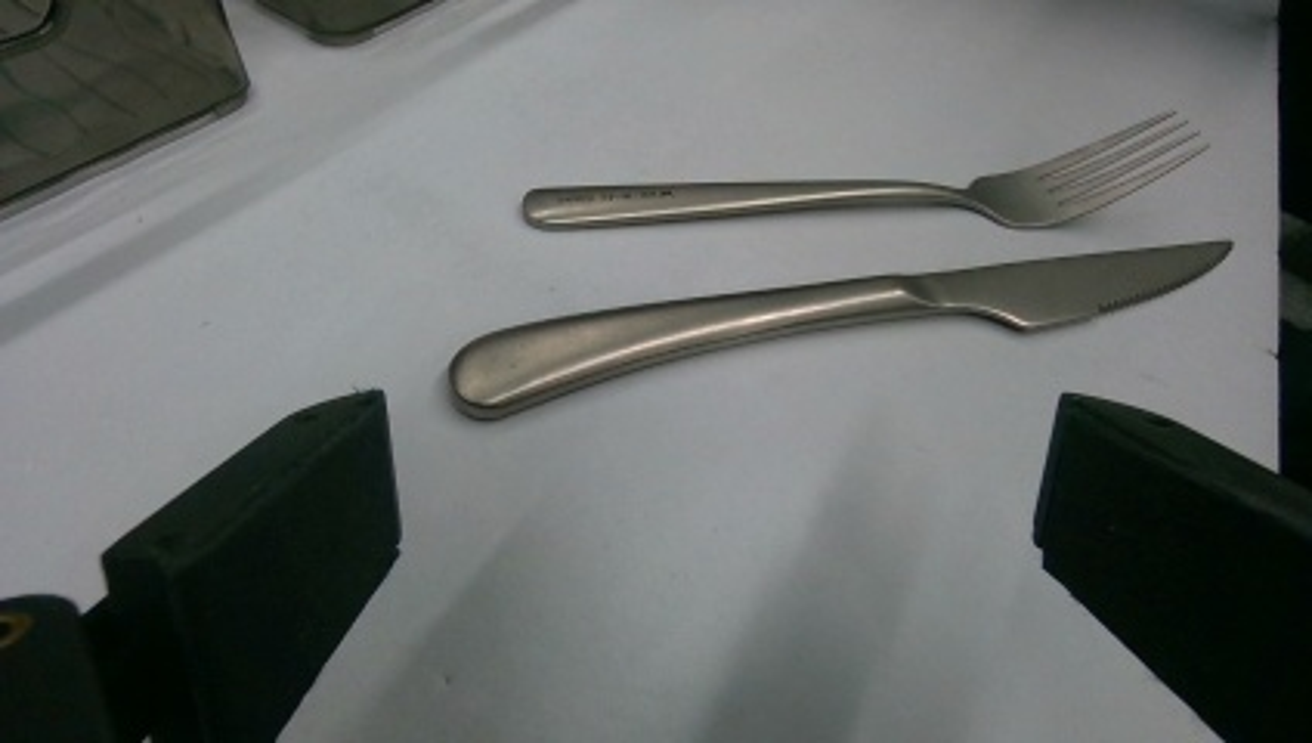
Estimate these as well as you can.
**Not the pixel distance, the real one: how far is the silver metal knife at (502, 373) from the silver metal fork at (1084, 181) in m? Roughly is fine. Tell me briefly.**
Around 0.19 metres, point to point.

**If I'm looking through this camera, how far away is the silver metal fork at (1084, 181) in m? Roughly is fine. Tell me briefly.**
Maybe 0.21 metres.

